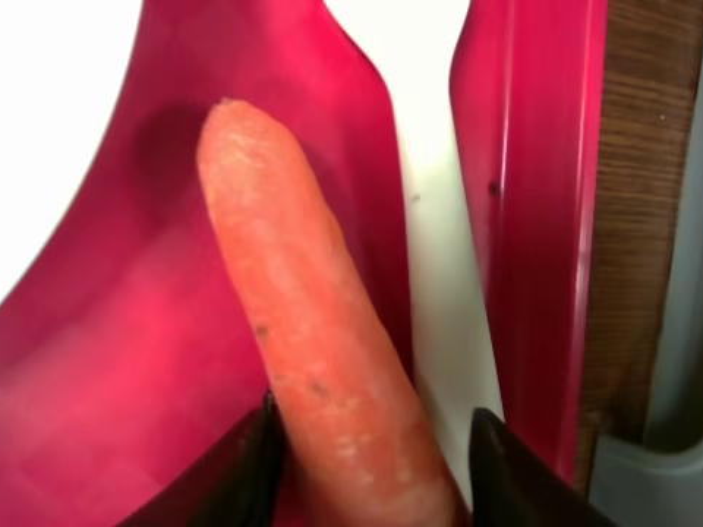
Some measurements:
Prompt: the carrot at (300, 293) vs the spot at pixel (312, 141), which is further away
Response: the spot at pixel (312, 141)

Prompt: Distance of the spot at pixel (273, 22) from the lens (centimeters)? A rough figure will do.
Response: 9 cm

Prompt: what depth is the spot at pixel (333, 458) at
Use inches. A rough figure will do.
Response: 3 in

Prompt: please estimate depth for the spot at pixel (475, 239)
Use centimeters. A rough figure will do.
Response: 11 cm

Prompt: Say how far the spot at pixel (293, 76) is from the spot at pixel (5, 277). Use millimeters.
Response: 61 mm

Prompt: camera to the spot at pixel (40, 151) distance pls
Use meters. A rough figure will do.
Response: 0.07 m

